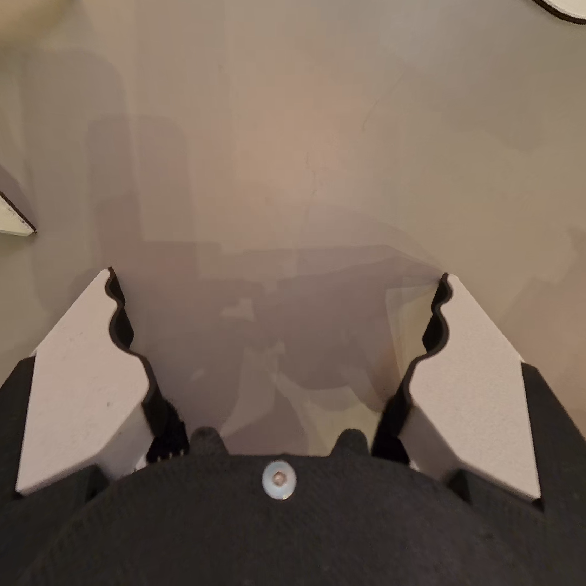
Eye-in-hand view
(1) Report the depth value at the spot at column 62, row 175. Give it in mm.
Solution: 140 millimeters
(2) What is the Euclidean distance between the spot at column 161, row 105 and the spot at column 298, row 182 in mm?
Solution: 87 millimeters
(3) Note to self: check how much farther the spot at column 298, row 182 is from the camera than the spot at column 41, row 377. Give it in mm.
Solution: 79 millimeters
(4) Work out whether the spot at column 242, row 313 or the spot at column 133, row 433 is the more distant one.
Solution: the spot at column 242, row 313
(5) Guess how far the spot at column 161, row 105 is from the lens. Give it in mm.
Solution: 149 millimeters
